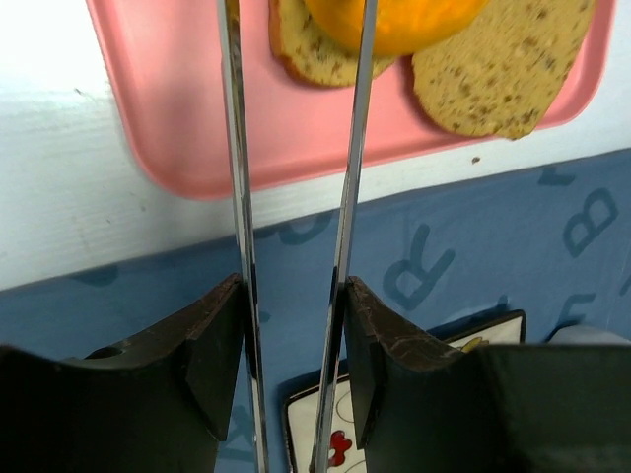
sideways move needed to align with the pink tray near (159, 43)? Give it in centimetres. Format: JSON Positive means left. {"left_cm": 6}
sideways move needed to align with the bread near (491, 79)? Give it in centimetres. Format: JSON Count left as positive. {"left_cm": -10}
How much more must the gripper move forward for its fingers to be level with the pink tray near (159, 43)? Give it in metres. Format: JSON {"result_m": 0.10}
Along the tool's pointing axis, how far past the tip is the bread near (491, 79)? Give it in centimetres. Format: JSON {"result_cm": 11}
